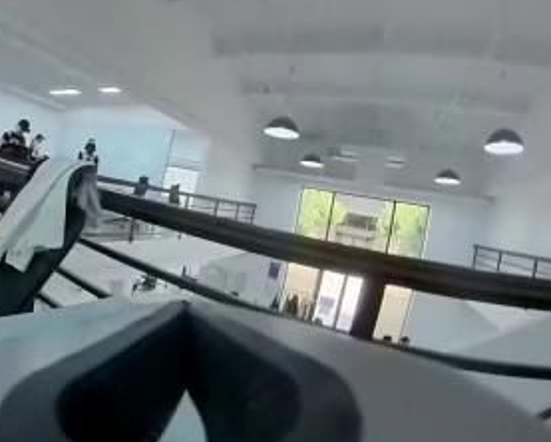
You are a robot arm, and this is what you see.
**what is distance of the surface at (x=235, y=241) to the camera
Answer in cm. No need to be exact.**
86 cm

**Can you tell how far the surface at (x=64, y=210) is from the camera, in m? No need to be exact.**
0.71 m

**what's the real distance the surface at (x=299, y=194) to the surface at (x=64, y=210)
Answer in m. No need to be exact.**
4.85 m

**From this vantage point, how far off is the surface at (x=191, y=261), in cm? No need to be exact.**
477 cm

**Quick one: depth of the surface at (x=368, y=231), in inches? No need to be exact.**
212 in

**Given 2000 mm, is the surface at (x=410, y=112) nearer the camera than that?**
No

